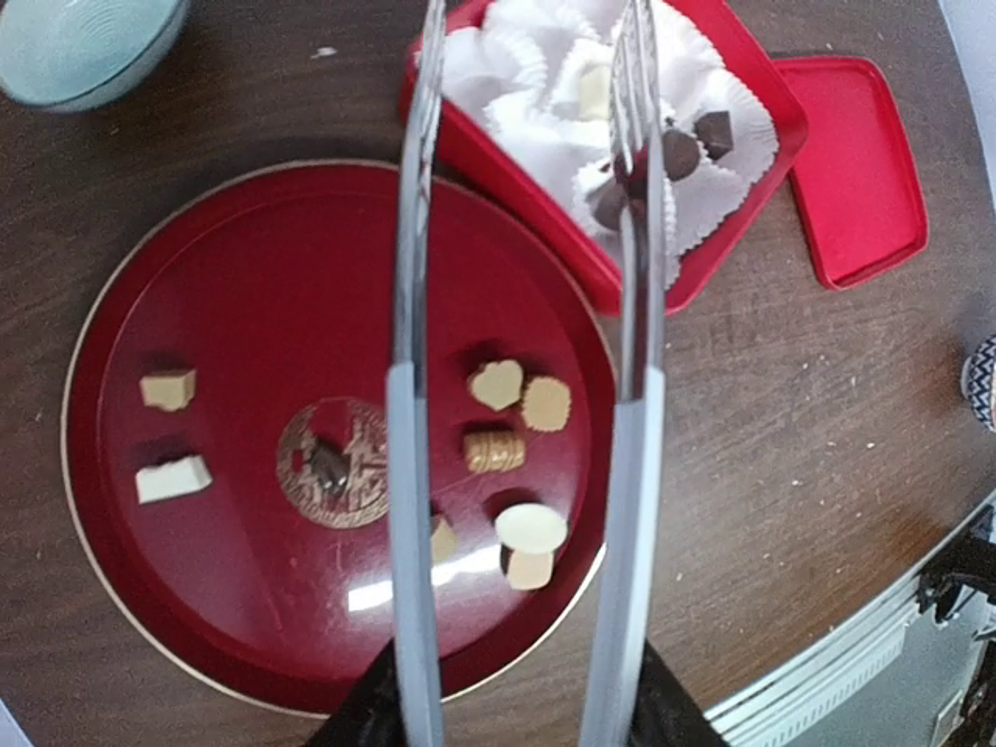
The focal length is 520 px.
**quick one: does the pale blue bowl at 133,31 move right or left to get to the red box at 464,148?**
right

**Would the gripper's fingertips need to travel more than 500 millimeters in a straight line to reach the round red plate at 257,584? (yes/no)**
no

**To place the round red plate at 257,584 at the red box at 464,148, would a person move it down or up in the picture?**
up

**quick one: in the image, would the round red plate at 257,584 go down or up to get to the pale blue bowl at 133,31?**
up

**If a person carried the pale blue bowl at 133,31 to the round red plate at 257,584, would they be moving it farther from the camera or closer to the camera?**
farther

